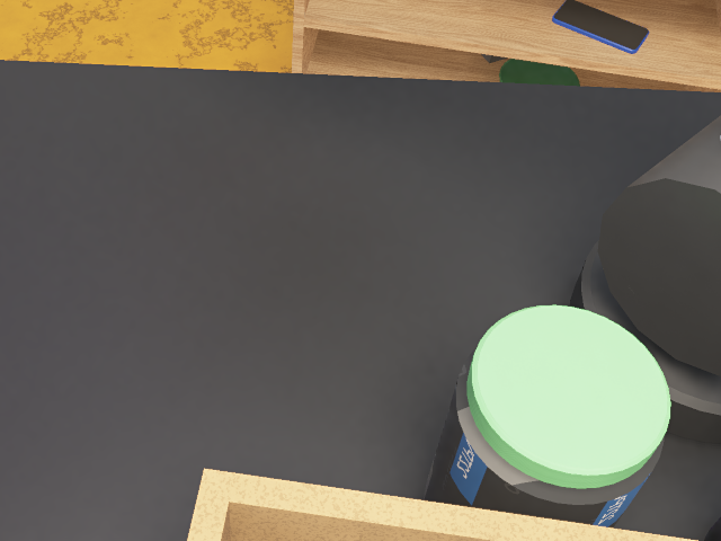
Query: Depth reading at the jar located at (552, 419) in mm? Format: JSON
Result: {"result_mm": 373}
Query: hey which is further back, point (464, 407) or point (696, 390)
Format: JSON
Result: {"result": "point (696, 390)"}
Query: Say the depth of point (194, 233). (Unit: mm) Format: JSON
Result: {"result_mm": 581}
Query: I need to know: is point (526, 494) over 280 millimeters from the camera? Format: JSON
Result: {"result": true}
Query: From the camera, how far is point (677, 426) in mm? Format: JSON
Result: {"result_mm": 510}
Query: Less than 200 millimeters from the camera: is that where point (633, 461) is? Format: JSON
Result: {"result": false}
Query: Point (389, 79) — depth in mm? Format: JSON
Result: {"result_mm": 687}
